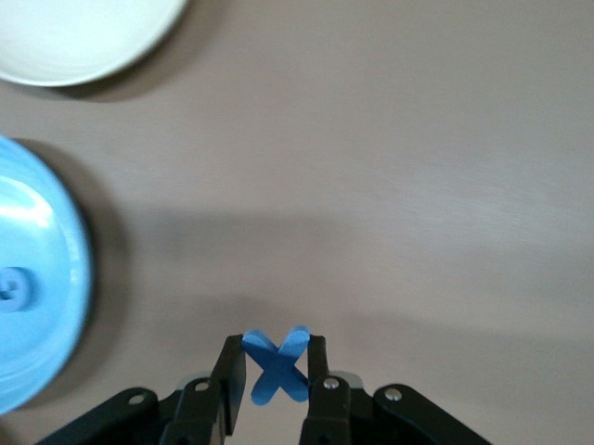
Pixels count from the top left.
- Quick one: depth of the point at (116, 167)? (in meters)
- Its depth is about 0.252 meters.
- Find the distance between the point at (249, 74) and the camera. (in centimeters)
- 24.3 centimeters or so.
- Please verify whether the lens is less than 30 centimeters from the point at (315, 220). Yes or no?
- Yes.
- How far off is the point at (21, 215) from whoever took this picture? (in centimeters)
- 25.4 centimeters or so.
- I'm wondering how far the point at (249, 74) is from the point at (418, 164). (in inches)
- It comes to 5.1 inches.
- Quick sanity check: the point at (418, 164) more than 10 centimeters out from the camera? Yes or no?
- Yes.
